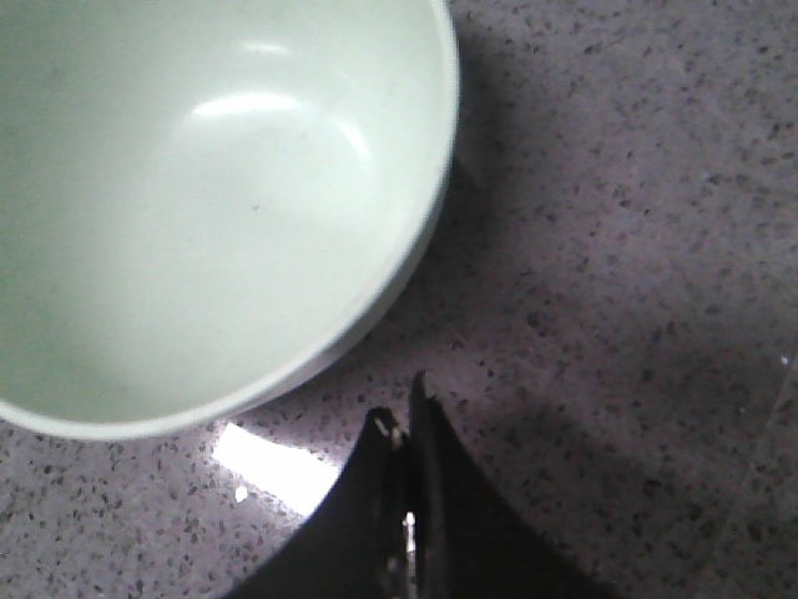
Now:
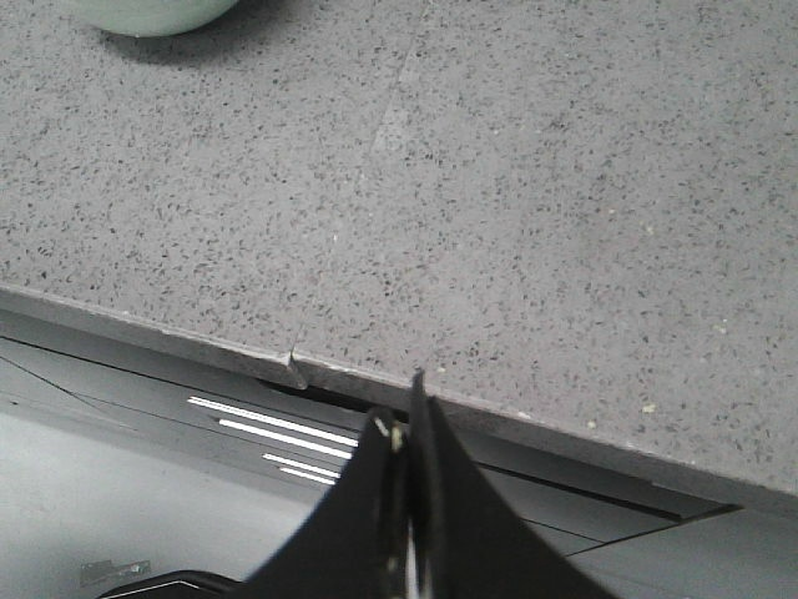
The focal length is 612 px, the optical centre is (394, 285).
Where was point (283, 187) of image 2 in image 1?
out of view
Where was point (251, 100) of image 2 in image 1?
hidden
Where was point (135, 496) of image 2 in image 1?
hidden
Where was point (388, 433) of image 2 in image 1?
on the gripper
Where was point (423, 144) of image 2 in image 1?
out of view
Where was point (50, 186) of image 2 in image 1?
out of view
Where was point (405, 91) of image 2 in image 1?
out of view
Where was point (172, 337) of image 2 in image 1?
out of view
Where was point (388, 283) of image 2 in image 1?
out of view
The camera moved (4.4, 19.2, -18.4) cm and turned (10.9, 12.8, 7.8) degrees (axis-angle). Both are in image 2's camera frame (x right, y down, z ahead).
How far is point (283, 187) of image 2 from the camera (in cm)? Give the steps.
Same point in image 1: out of view, so can't triangulate
Estimated depth ~ 29.1 cm
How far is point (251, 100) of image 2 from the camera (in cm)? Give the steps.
Same point in image 1: hidden, so can't triangulate
Estimated depth ~ 31.5 cm
